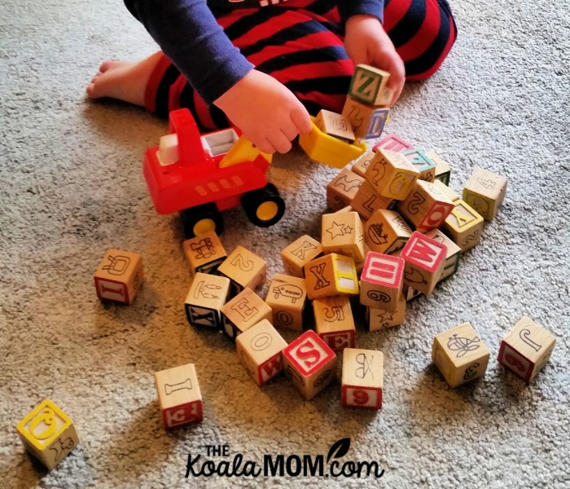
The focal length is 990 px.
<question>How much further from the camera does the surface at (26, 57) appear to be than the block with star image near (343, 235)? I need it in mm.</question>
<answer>213 mm</answer>
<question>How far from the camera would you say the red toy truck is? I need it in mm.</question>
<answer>745 mm</answer>
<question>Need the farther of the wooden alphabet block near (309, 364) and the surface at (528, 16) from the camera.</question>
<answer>the surface at (528, 16)</answer>
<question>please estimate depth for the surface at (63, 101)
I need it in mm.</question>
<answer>892 mm</answer>
